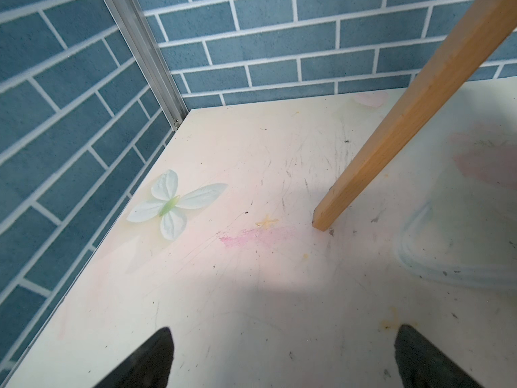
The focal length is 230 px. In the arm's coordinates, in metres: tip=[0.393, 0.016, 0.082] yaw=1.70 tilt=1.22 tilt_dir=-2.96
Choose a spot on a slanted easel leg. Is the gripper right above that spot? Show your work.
Slanted easel leg: at (503, 4)
Where the gripper would land: (297, 363)
Error right in the picture ≈ 0.089 m
Error up in the picture ≈ 0.076 m
Picture right, in the arm's axes = (cos(yaw), sin(yaw)) = (cos(1.70), sin(1.70)) = (-0.129, 0.992)
Picture up, in the arm's axes = (-sin(yaw), cos(yaw)) = (-0.992, -0.129)
Move = error right · picture right + error up · picture up = 0.089 · (-0.129, 0.992) + 0.076 · (-0.992, -0.129) = (-0.087, 0.078) m
New position = tip + move = (0.393, 0.016) + (-0.087, 0.078) = (0.306, 0.094) m
Distance to move = √((-0.087)² + 0.078²) = 0.117 m
Lined up (within 0.02 m)? 0.117 ≥ 0.02, so no
